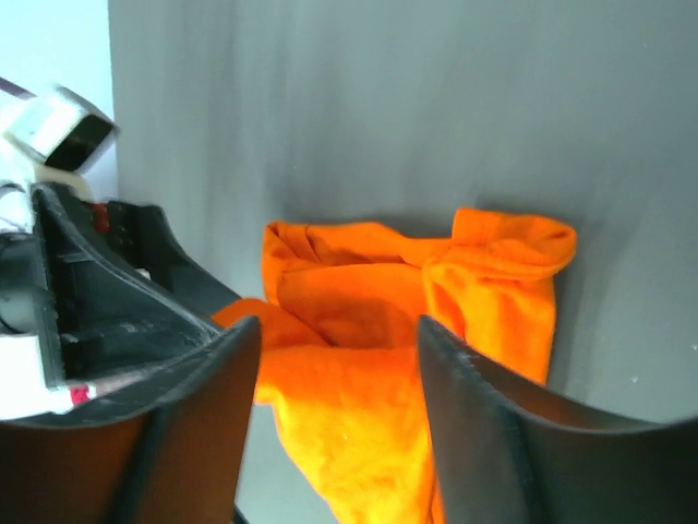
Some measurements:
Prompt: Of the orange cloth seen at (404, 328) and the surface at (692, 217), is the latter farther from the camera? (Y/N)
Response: N

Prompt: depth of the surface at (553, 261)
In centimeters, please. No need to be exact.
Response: 18 centimeters

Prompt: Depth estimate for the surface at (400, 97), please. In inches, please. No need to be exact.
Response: 9 inches

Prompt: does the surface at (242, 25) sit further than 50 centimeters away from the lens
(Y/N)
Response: N

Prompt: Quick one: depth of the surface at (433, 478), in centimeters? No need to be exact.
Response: 22 centimeters

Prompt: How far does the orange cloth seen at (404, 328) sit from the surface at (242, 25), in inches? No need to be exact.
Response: 10 inches

